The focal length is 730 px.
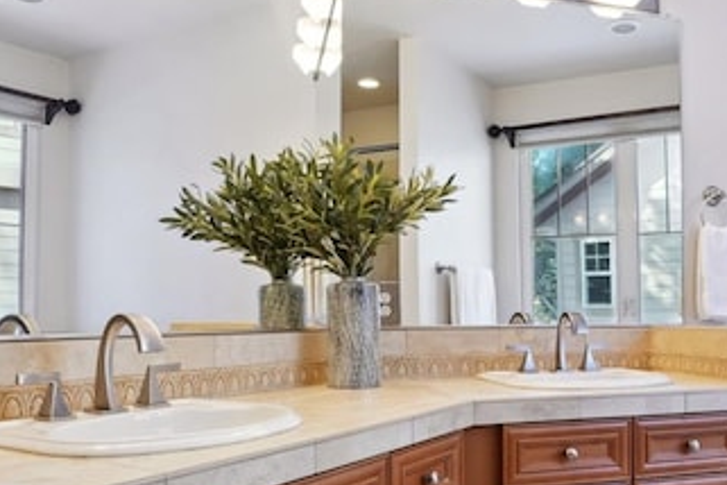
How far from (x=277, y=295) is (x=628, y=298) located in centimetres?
118

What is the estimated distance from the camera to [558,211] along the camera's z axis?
2.40 metres

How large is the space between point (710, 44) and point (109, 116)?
1967mm

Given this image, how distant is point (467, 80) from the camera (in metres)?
2.41

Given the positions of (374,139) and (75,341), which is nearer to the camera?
(75,341)

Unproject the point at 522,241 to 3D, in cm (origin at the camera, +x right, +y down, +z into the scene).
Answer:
(53, 0, 239)

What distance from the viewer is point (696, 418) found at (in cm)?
175

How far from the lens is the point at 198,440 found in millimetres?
1089

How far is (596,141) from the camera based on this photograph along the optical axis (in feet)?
7.96

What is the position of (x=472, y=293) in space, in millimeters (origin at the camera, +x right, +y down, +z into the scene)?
(358, 168, 2335)

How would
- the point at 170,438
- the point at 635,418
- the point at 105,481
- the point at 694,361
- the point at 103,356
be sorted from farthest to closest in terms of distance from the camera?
the point at 694,361, the point at 635,418, the point at 103,356, the point at 170,438, the point at 105,481

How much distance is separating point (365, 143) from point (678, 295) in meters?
1.17

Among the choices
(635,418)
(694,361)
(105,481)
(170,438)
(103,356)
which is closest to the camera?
(105,481)

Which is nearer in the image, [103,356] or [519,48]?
[103,356]

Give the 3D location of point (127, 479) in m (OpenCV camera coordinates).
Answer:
(-0.28, 0.29, 0.91)

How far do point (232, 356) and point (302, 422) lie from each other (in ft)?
1.84

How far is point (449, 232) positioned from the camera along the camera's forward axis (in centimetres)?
234

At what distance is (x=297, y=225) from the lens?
6.41 ft

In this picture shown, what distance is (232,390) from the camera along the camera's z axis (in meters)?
1.81

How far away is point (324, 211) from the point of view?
1.97m

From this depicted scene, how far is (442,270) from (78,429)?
129cm

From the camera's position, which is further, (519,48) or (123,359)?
(519,48)

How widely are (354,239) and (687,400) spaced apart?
0.96 metres
